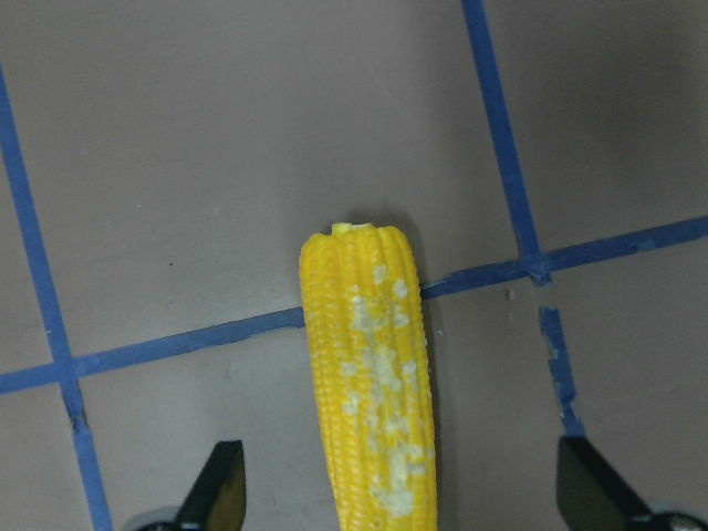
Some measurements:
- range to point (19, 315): 0.244 m.
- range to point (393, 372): 0.213 m.
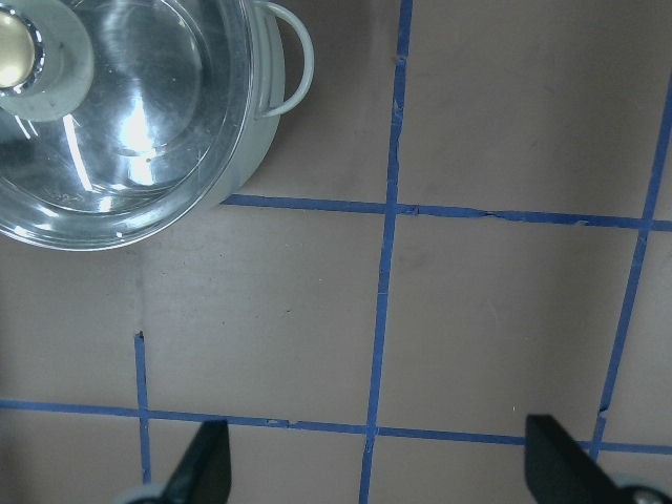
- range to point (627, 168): 0.430 m.
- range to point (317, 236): 0.459 m.
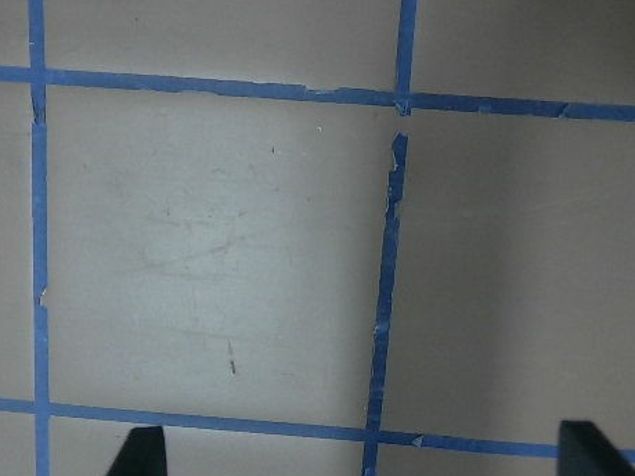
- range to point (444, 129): 0.403 m.
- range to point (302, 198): 0.418 m.
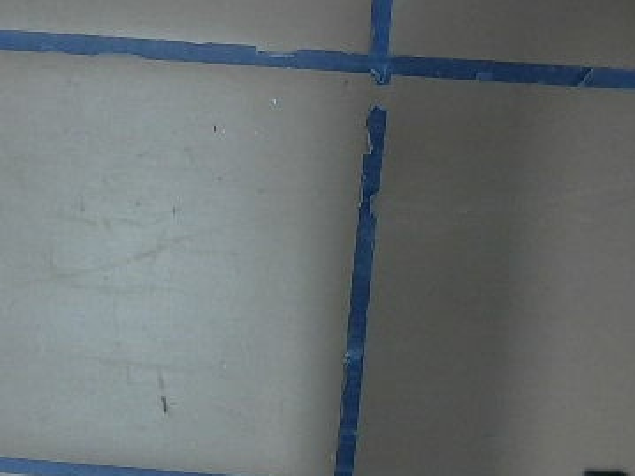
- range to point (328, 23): 0.399 m.
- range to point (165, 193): 0.419 m.
